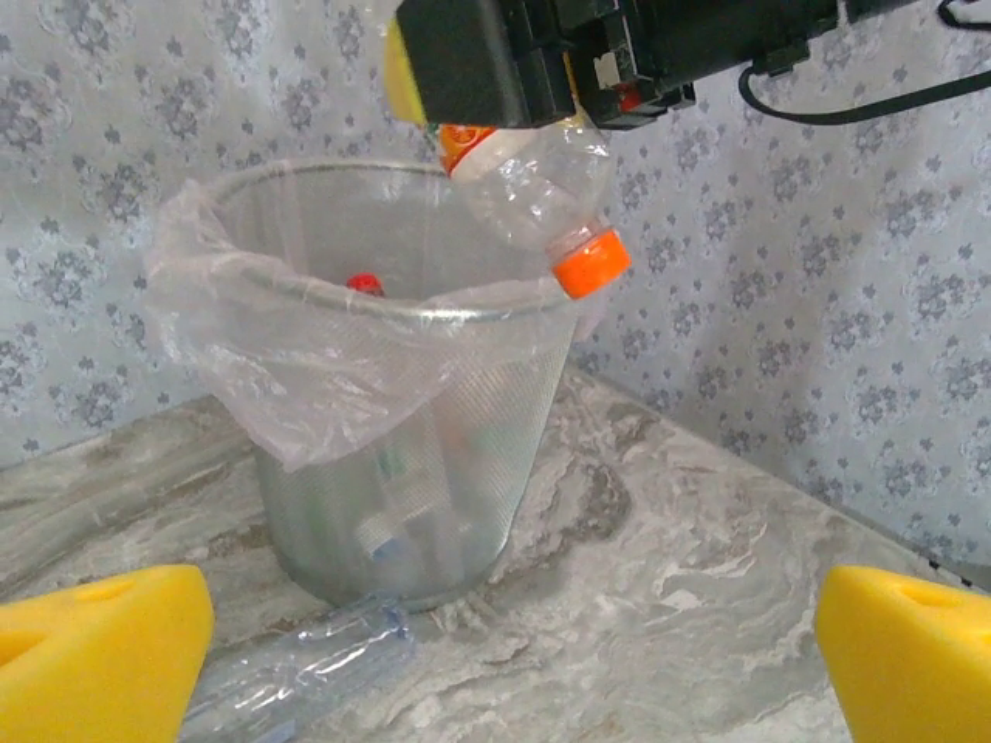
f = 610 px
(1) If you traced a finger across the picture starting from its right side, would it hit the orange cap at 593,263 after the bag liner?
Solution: no
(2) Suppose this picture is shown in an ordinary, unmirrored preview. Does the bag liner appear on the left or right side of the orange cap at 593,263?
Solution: left
